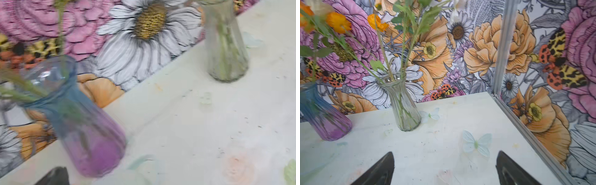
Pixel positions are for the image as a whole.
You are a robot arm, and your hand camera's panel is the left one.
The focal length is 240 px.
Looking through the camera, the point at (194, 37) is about 0.688 m away.
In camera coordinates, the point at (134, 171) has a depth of 0.502 m.
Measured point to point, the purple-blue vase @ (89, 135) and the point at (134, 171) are 0.109 m apart.
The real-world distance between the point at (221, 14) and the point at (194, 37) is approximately 0.248 m.
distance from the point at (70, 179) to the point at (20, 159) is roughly 0.177 m
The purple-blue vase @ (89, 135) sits 0.471 m from the camera.
